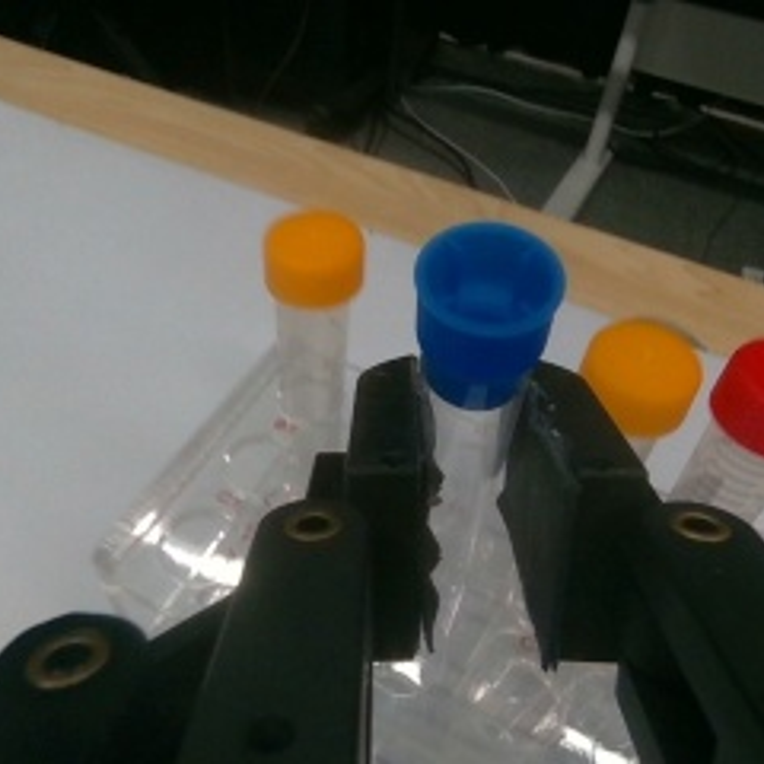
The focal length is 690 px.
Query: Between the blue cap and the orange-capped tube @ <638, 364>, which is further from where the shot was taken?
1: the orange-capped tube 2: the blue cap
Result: 1
